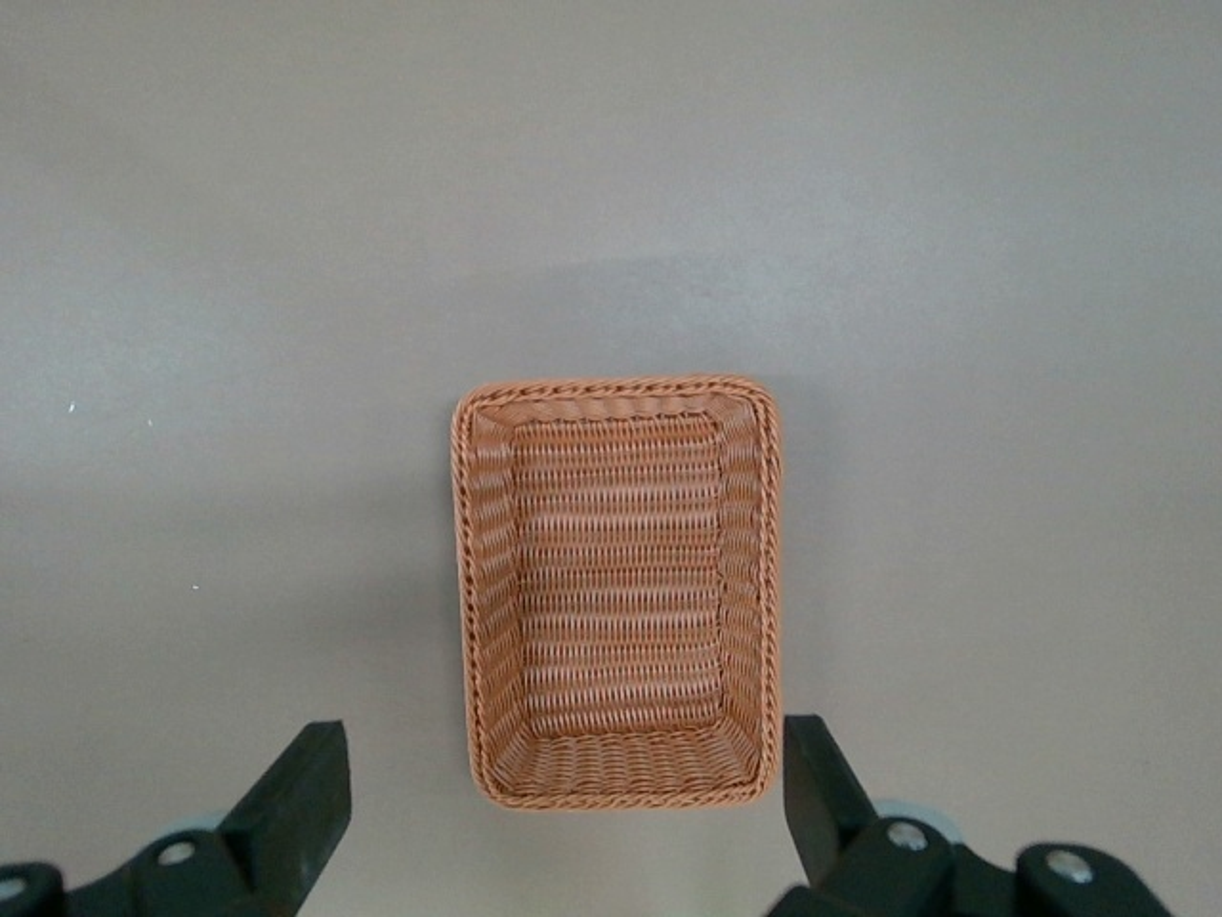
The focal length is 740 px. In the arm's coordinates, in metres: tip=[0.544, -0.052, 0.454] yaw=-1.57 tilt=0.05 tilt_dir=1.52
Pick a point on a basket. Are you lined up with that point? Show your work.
Basket: pixel (617, 497)
Going straight down, the gripper lands at: (623, 472)
Gap right in the picture: about -0.005 m
Gap up in the picture: about -0.020 m
Picture right, in the arm's axes = (cos(yaw), sin(yaw)) = (cos(-1.57), sin(-1.57)) = (0.001, -1.000)
Picture up, in the arm's axes = (-sin(yaw), cos(yaw)) = (1.000, 0.001)
Move = gap right * picture right + gap up * picture up = -0.005 * (0.001, -1.000) + (-0.020) * (1.000, 0.001) = (-0.020, 0.005) m
Target = tip + move = (0.544, -0.052) + (-0.020, 0.005) = (0.524, -0.047) m
Length of the move = sqrt((-0.020)^2 + 0.005^2) = 0.021 m
Lined up (within 0.02 m)? 0.021 >= 0.02, so no
